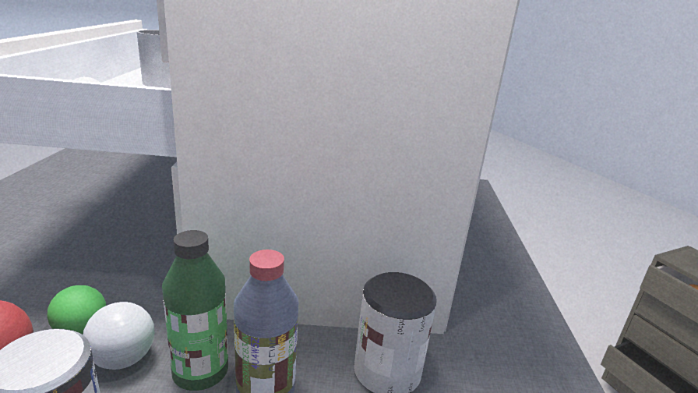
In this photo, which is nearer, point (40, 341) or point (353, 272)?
point (40, 341)

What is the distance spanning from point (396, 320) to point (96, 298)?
33.3cm

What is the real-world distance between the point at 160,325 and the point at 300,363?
6.91 inches

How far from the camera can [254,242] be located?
504 mm

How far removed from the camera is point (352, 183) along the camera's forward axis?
1.555 feet

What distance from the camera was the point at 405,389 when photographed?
1.507ft

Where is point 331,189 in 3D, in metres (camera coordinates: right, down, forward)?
(-0.019, -0.007, 0.477)

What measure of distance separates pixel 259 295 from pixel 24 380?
0.171 m

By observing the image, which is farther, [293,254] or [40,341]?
[293,254]

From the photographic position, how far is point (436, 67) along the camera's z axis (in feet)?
1.390

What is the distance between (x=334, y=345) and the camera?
0.526 meters

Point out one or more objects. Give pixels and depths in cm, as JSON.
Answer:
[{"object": "ball", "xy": [74, 308], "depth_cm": 47.6}, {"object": "bottle", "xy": [266, 328], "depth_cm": 39.2}, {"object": "can", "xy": [393, 332], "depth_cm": 42.5}]

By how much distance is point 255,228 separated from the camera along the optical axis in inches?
19.55

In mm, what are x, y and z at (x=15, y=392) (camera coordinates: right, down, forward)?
(-219, 129, 295)

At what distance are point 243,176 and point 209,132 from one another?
0.186ft

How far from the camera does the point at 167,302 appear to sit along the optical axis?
16.24 inches

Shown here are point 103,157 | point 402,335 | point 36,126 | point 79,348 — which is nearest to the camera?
point 79,348

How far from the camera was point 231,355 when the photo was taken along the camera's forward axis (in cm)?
49.9
